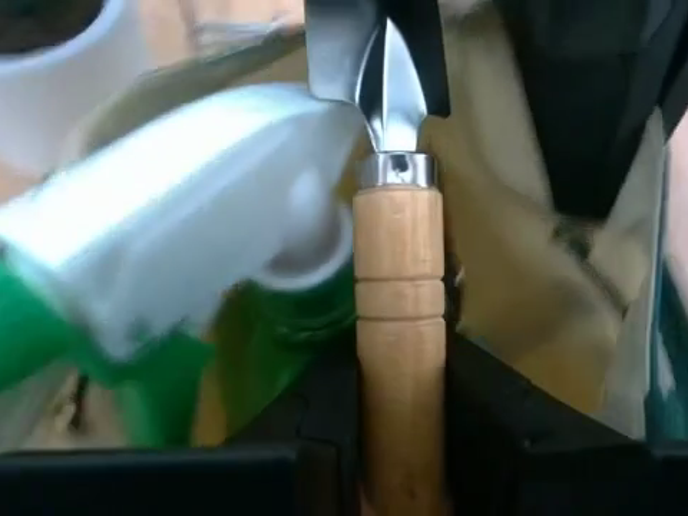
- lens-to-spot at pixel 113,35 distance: 19.4 centimeters
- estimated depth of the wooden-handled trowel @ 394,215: 8.5 centimeters
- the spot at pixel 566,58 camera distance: 9.7 centimeters
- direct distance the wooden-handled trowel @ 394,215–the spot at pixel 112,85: 18.1 centimeters
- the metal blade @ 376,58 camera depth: 9.0 centimeters
